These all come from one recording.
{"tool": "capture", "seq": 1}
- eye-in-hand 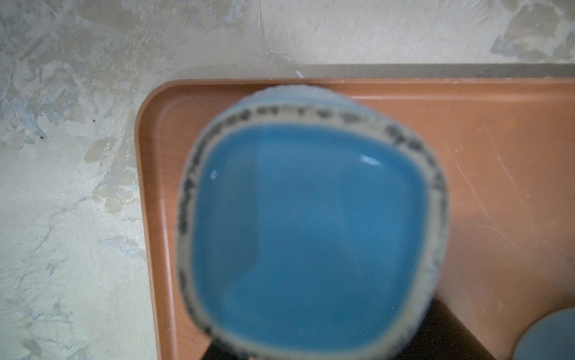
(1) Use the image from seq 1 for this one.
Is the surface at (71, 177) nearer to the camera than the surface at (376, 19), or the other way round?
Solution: the surface at (376, 19)
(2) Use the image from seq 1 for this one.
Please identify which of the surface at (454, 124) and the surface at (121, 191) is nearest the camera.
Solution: the surface at (454, 124)
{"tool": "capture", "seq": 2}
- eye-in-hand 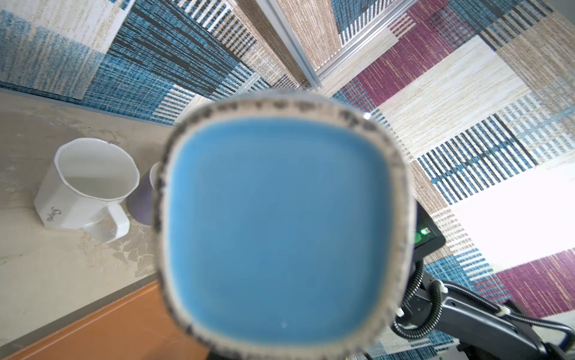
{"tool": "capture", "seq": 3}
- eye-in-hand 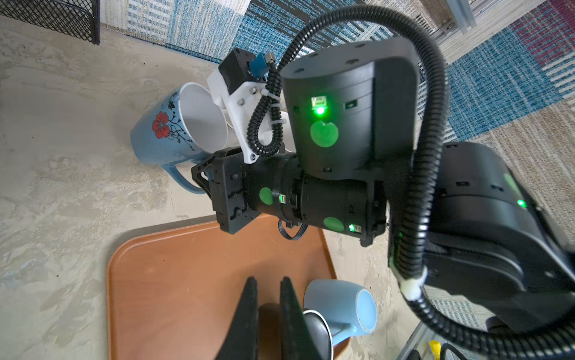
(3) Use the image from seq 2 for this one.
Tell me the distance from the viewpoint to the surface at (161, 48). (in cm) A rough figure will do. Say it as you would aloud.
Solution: forty-one centimetres
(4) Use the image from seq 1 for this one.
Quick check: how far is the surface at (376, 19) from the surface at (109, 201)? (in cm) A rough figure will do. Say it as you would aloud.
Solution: twenty-two centimetres
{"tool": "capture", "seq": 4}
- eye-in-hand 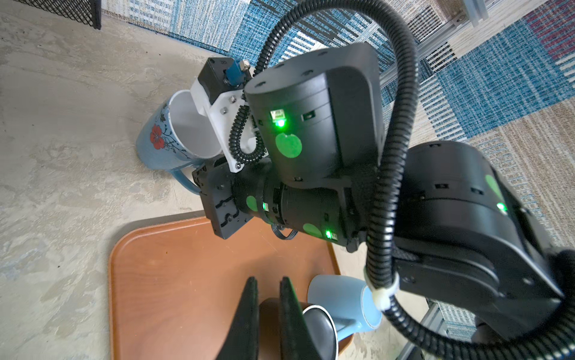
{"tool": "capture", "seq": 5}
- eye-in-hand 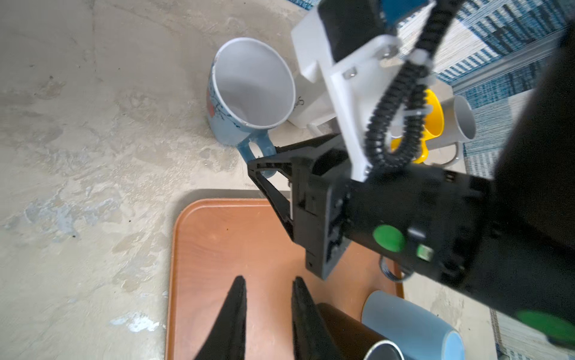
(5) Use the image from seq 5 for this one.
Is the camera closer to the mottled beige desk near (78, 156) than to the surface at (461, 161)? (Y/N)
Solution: Y
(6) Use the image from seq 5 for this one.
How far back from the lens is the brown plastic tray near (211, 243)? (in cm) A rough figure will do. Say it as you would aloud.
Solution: twenty-four centimetres
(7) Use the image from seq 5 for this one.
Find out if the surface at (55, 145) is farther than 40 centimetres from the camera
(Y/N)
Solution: N
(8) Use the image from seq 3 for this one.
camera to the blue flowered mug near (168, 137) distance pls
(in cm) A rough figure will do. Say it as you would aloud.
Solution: twenty-two centimetres
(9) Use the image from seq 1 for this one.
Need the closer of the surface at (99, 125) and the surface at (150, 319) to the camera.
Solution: the surface at (99, 125)
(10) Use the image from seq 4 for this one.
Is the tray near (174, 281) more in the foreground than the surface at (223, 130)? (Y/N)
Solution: N
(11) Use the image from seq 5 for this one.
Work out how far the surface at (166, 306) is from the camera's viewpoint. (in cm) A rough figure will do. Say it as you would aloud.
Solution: twenty-one centimetres
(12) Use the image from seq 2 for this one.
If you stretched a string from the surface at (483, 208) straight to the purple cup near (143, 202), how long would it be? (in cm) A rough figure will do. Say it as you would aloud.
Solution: eighty-five centimetres
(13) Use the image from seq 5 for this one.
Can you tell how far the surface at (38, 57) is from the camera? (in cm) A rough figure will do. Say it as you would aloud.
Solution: twenty centimetres
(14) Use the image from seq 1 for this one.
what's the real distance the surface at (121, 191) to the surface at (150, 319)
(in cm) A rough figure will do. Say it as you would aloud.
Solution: eleven centimetres
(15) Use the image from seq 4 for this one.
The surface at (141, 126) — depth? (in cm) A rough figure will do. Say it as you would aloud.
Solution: thirty-one centimetres
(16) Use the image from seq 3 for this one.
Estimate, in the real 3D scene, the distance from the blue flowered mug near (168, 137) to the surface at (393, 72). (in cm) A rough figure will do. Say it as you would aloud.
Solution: twenty-one centimetres
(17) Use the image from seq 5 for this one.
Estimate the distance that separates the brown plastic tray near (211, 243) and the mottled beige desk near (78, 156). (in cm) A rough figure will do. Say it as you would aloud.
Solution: sixteen centimetres
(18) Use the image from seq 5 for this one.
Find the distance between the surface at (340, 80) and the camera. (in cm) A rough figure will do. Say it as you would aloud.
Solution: eleven centimetres
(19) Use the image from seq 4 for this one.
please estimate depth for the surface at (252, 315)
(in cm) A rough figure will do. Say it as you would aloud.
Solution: seven centimetres
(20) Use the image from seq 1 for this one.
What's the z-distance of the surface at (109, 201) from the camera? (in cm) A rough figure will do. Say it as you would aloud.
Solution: fifteen centimetres
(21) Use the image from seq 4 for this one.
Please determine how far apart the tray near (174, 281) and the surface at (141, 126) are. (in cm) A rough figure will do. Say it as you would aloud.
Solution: twenty-two centimetres
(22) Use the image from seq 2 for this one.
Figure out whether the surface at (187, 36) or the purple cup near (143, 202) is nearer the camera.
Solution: the purple cup near (143, 202)
